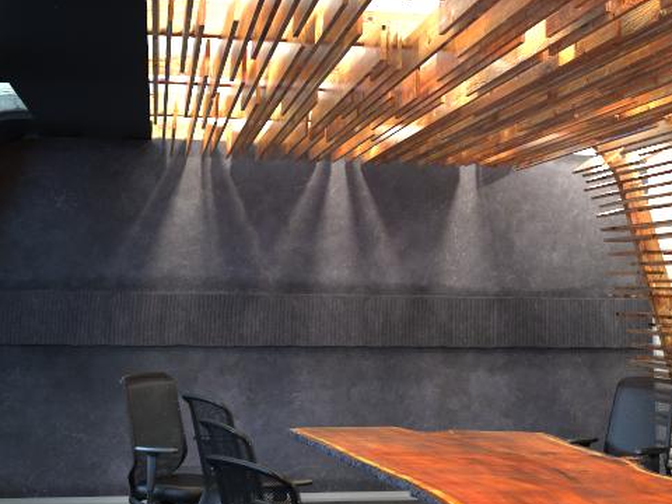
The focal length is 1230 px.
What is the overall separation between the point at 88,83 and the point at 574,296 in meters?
5.70

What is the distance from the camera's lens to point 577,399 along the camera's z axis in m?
11.8

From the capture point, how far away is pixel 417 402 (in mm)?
11597

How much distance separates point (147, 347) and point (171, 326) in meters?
0.26

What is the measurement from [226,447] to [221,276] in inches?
221

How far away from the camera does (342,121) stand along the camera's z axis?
8.79 meters

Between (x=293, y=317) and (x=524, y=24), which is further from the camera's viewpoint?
(x=293, y=317)

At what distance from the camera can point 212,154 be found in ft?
36.0

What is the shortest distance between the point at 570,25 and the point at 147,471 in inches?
175

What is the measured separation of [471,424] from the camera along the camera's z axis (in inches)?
459

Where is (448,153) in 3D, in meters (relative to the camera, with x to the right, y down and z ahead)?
(0.94, -0.81, 10.39)

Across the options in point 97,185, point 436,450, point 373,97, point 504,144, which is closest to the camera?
point 373,97

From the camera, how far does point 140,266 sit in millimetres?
11284

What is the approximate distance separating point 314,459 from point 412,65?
5.84 meters

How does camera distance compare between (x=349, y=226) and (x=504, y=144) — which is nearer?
(x=504, y=144)

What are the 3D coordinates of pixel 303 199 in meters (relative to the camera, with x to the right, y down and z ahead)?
(-0.30, -0.48, 11.49)

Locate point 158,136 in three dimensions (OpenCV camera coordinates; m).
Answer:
(-1.61, -1.04, 11.32)

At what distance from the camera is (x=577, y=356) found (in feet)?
38.8

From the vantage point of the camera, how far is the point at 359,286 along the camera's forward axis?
455 inches

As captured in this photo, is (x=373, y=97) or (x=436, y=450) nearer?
(x=373, y=97)

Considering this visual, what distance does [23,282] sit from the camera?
11.1m

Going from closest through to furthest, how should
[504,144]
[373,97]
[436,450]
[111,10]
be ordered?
[111,10]
[373,97]
[436,450]
[504,144]

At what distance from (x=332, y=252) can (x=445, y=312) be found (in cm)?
118
